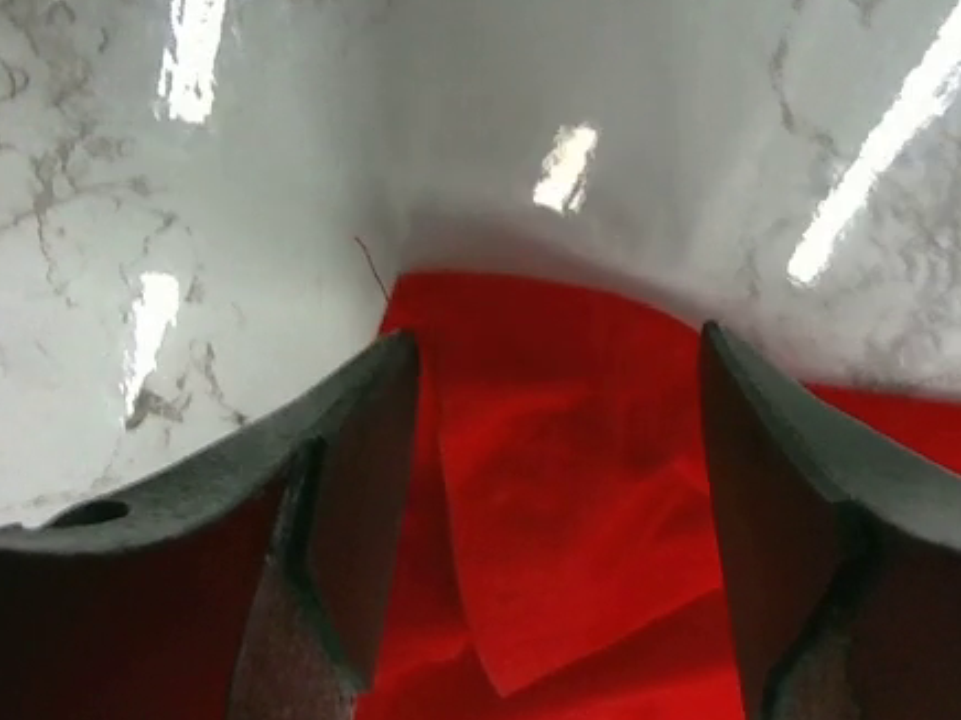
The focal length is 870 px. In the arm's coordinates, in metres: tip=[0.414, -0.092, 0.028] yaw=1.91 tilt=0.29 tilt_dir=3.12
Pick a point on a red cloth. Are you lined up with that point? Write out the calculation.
Red cloth: pixel (558, 622)
Where the gripper would land: (548, 311)
Gap right in the image: about 0.000 m
Gap up in the image: about -0.073 m
Image right, in the arm's axes = (cos(yaw), sin(yaw)) = (cos(1.91), sin(1.91)) = (-0.333, 0.943)
Image up, in the arm's axes = (-sin(yaw), cos(yaw)) = (-0.943, -0.333)
Move = gap right * image right + gap up * image up = 0.000 * (-0.333, 0.943) + (-0.073) * (-0.943, -0.333) = (0.069, 0.024) m
Goal = tip + move = (0.414, -0.092) + (0.069, 0.024) = (0.483, -0.068) m
Length of the move = sqrt(0.069^2 + 0.024^2) = 0.073 m
Lined up (within 0.02 m)? 0.073 >= 0.02, so no
